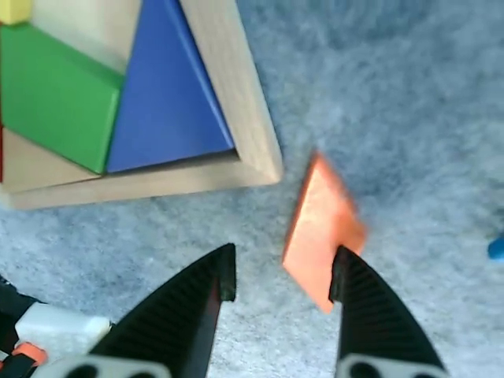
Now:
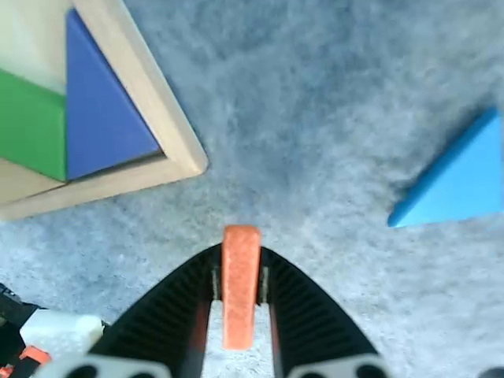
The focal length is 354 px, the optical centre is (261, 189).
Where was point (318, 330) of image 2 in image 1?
on the gripper
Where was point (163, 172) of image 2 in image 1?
[230, 174]
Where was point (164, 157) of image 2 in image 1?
[236, 158]
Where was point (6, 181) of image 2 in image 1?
[27, 167]
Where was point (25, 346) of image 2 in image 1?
[18, 341]
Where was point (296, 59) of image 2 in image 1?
[435, 58]
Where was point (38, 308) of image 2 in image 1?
[37, 301]
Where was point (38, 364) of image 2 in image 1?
[33, 361]
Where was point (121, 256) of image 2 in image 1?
[150, 258]
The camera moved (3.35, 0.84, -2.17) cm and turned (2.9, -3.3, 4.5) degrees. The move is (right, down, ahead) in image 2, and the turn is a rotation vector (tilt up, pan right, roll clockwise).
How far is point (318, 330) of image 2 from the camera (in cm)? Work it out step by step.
Same point in image 1: it moves with the camera, so can't triangulate
Depth ≈ 8.7 cm
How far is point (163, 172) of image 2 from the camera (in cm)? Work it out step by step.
Same point in image 1: (230, 174)
Lens distortion: small
With the camera's turn undone = (230, 174) rotated by (-2.9, 3.3, -4.5) degrees = (250, 194)
Shift in x = 250 - 163 = 87 px
Pixels from centre = 250 - 261 = -11 px
Depth = (focal length · move right - pixels from centre · move ahead) / shift = (354 · 3.35 - (-11) · (-2.17)) / 87 = (1185.9 - 23.87) / 87 = 1162.03 / 87 = 13.4 cm
